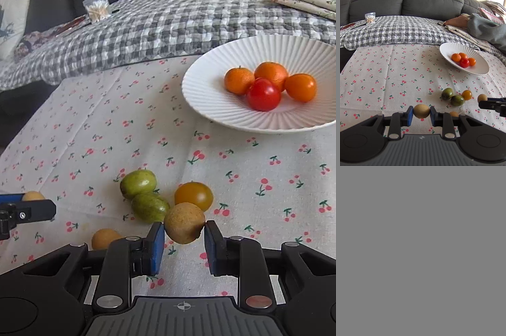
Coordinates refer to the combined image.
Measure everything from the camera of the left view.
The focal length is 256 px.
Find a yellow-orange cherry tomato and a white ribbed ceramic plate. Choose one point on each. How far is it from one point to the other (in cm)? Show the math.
Yellow-orange cherry tomato: pixel (194, 195), depth ≈ 20.7 cm
White ribbed ceramic plate: pixel (321, 56), depth ≈ 27.7 cm
Difference across the image ≈ 24.0 cm
Depth difference = 27.7 - 20.7 = 7.0 cm
Distance = √(difference across the image² + depth difference²) = √(24.0² + 7.0²) = 25.0 cm
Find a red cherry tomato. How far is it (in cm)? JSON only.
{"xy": [263, 95], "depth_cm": 25.3}
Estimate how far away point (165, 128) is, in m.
0.30
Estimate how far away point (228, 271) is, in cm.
9.3
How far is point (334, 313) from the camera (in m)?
0.05
